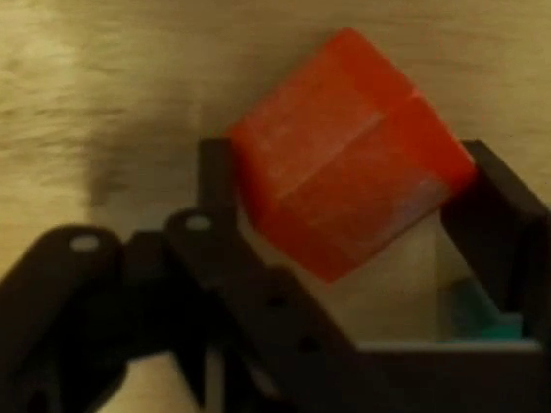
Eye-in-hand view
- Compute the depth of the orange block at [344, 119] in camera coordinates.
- About 144 mm
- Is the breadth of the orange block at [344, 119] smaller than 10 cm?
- Yep
